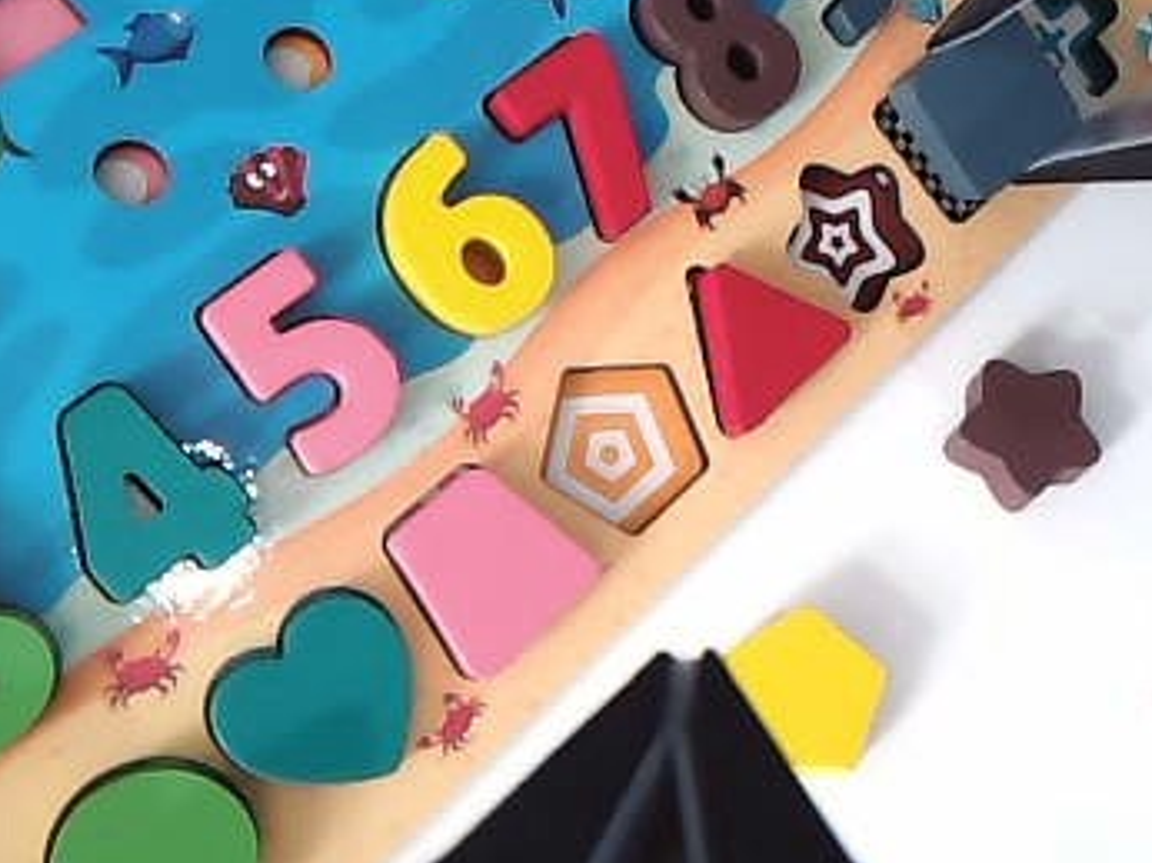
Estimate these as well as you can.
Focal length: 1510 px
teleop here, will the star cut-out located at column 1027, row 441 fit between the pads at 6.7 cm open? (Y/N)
Y

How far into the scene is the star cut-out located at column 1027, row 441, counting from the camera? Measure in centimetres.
33.6 cm

